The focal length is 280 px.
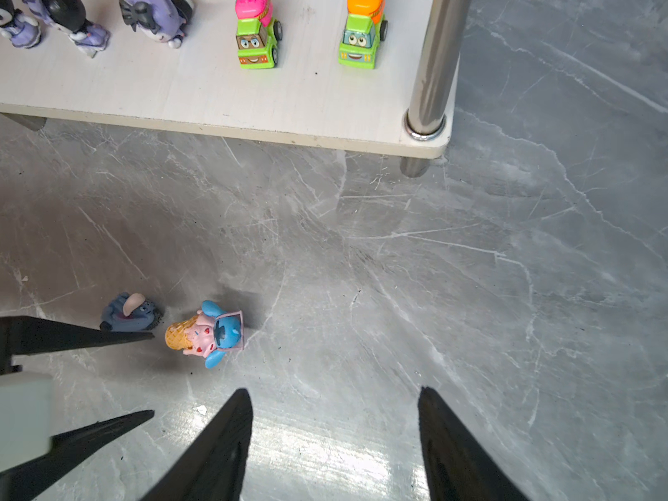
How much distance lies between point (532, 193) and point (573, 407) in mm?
166

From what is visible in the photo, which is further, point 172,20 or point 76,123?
point 76,123

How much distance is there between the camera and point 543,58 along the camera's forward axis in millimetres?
272

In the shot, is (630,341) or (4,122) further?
(4,122)

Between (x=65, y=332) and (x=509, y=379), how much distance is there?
32.4 centimetres

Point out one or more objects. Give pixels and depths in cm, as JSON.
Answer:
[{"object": "grey-blue donkey", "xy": [129, 314], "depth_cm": 25.9}]

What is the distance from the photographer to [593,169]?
249 millimetres

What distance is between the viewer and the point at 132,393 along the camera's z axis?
0.273 metres

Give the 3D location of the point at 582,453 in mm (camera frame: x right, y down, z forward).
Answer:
(188, 144, 217)

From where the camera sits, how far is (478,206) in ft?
0.843

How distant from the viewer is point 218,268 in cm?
28.2

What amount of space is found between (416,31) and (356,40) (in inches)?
2.26

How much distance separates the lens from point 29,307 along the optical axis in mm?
305

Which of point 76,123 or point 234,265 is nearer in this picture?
point 234,265

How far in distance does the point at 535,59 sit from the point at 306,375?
360mm

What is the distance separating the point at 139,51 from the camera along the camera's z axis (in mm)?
259

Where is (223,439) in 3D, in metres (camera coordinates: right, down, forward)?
(-0.028, 0.045, 0.074)

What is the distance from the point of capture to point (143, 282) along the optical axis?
0.954ft
